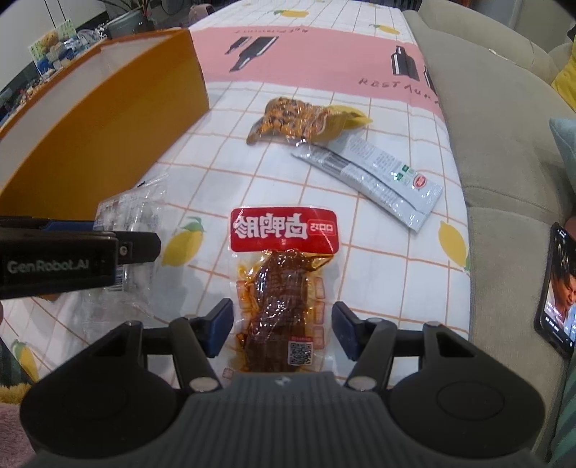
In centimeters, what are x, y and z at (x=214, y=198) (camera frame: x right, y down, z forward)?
(-6.3, -4.0, 23.5)

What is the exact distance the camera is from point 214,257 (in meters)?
0.207

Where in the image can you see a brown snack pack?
[299, 119]

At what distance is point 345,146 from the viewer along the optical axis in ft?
0.792

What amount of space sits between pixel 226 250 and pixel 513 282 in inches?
10.48

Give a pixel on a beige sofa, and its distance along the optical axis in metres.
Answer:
[504,144], 0.267 metres

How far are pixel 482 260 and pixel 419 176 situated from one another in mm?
100

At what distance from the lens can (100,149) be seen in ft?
0.621

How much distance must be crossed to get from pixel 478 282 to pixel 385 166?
5.40 inches

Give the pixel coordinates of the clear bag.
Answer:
[133, 212]

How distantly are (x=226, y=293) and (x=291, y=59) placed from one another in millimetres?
375

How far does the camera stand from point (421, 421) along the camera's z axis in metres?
0.041

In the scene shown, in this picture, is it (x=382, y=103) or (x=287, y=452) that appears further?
(x=382, y=103)

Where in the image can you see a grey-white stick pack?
[374, 176]

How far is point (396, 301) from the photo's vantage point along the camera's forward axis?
18.3cm

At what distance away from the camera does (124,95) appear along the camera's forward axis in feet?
0.605

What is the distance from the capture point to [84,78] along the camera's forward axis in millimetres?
266

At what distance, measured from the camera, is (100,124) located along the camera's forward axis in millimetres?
177

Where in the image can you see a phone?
(556,288)

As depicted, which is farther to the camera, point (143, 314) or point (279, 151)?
point (279, 151)

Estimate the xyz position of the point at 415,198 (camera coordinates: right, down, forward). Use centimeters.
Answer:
(11.4, -3.9, 21.4)

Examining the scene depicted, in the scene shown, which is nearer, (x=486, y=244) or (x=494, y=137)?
(x=486, y=244)
